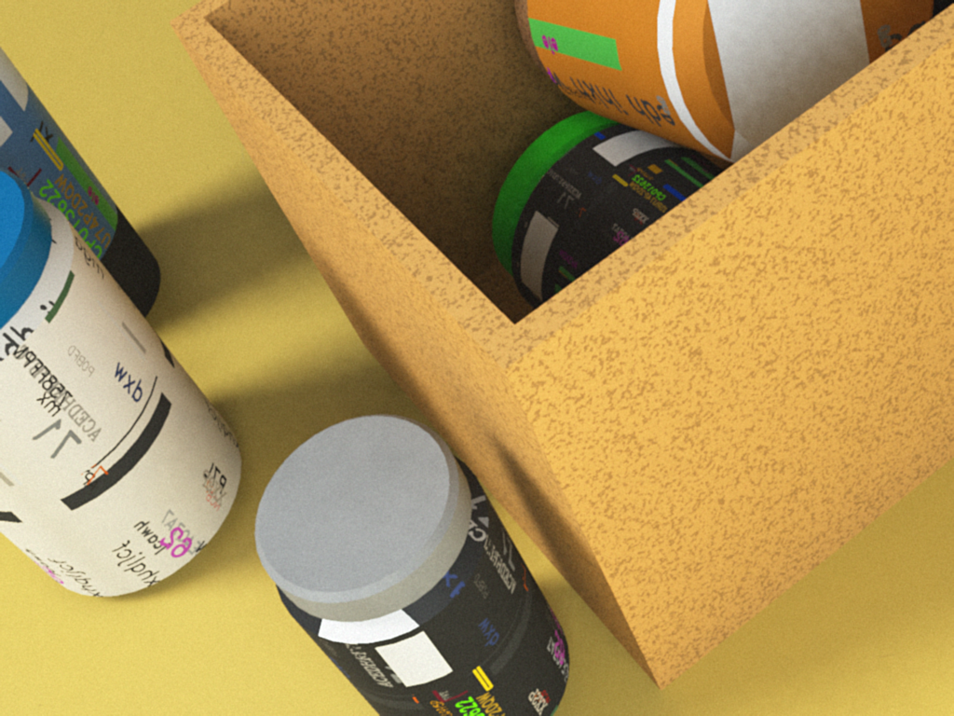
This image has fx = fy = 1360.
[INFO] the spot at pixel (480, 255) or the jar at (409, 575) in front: jar at (409, 575)
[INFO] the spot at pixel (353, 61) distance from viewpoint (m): 0.47
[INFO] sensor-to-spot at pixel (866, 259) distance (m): 0.35
